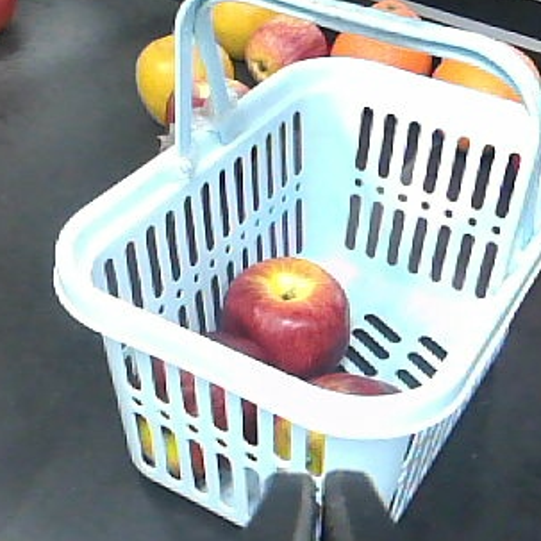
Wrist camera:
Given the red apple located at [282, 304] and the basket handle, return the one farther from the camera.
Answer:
the red apple
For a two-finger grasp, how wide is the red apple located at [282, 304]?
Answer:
0.076 m
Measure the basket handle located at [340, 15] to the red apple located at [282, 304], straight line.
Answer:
0.173 m
